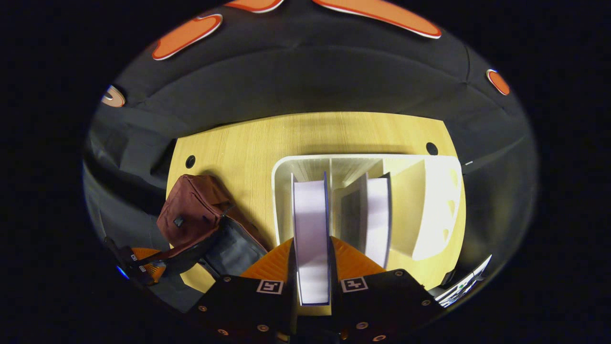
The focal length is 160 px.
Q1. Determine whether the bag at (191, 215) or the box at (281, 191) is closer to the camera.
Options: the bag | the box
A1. the box

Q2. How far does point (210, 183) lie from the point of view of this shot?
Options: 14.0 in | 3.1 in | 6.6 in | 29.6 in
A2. 14.0 in

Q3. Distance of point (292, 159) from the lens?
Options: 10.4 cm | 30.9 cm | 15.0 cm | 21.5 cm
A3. 21.5 cm

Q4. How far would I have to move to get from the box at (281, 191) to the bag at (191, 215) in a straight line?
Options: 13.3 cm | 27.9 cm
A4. 27.9 cm

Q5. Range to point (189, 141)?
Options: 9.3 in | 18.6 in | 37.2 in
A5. 18.6 in

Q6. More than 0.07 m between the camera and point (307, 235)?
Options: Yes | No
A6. Yes

